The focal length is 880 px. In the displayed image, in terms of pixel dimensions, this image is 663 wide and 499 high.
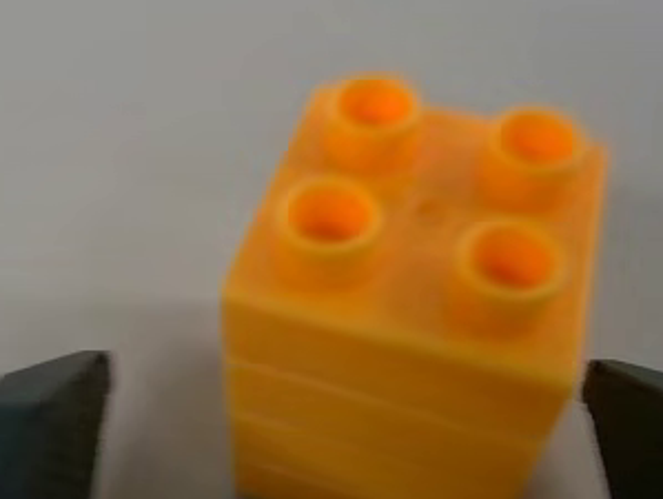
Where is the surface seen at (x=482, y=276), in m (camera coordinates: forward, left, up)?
(0.083, -0.014, -0.003)

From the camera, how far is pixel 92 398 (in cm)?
8.9

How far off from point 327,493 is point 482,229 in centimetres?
3.5

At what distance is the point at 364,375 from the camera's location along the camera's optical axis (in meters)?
0.081

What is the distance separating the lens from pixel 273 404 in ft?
0.288

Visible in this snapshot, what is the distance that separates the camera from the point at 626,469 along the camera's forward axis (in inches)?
3.57

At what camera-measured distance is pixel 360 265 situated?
0.080m

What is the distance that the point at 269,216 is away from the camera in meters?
0.088

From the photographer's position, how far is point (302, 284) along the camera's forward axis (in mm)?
80

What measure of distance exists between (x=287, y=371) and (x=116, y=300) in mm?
40

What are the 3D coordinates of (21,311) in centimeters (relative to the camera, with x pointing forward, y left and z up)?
(11.4, 4.1, -0.8)

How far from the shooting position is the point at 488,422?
0.263ft

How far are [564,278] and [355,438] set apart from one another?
2.7 cm

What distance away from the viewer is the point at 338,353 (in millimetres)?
80

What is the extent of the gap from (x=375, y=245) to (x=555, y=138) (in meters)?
0.023

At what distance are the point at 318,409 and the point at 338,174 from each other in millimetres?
24

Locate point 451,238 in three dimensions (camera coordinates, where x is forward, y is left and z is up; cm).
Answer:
(8.7, -1.2, 0.1)
